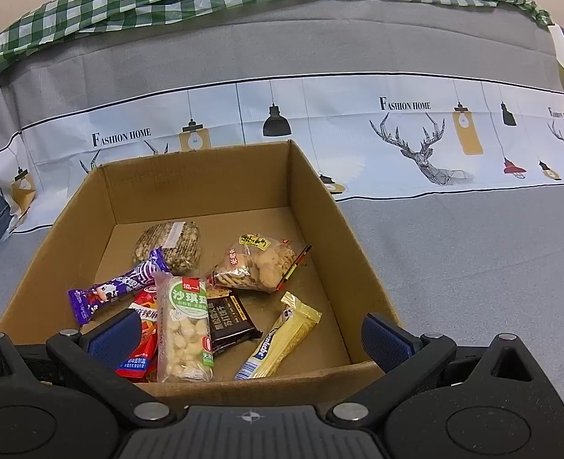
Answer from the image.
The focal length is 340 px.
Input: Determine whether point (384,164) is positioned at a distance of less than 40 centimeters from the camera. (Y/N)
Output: N
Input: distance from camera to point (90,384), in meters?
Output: 0.060
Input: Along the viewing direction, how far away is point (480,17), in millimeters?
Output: 665
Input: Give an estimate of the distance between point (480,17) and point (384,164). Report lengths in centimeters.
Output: 56.0
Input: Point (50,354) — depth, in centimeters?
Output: 7.3
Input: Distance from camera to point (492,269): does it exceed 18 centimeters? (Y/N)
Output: Y
